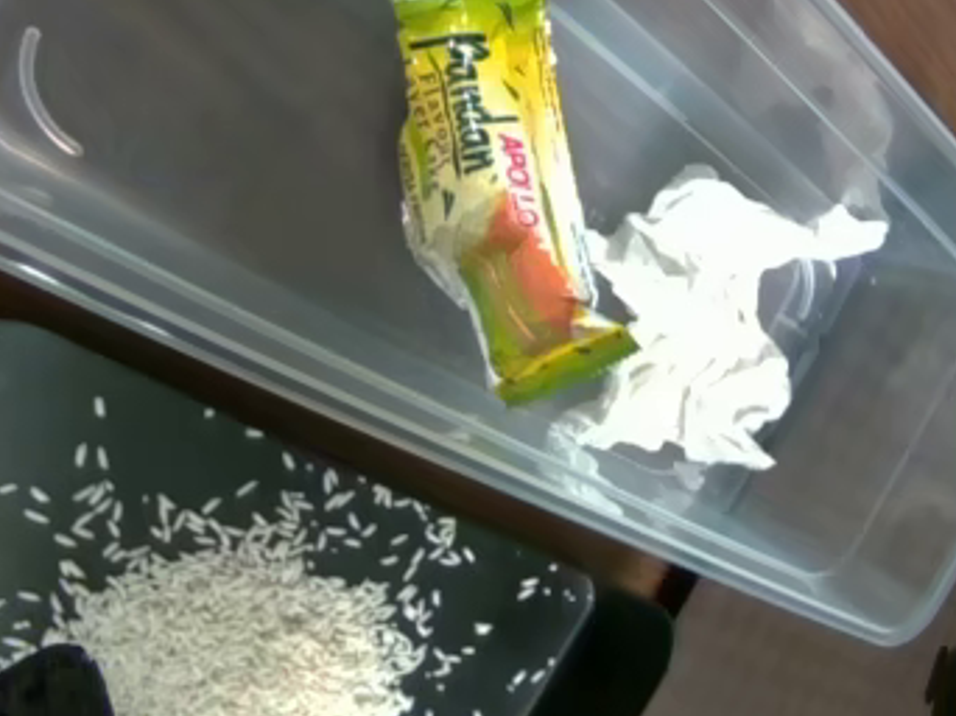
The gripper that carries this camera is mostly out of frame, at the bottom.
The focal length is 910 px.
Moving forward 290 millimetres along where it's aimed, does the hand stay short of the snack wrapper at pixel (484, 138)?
Nope.
